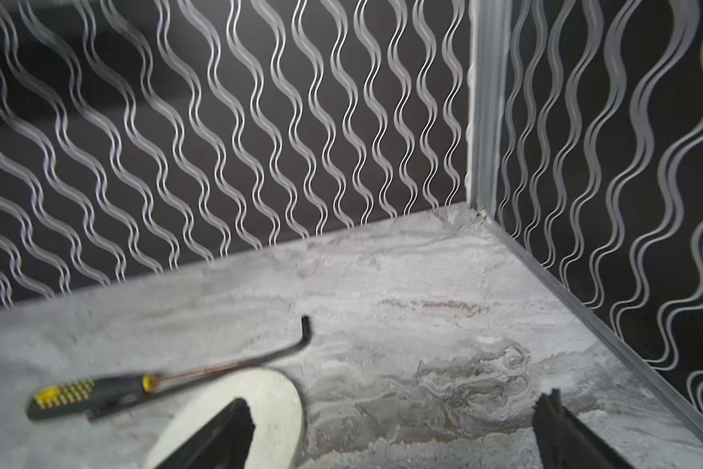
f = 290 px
Prompt: How long is a straight line from the fingertips to the black-and-yellow screwdriver? A rough figure will do.
Response: approximately 32 cm

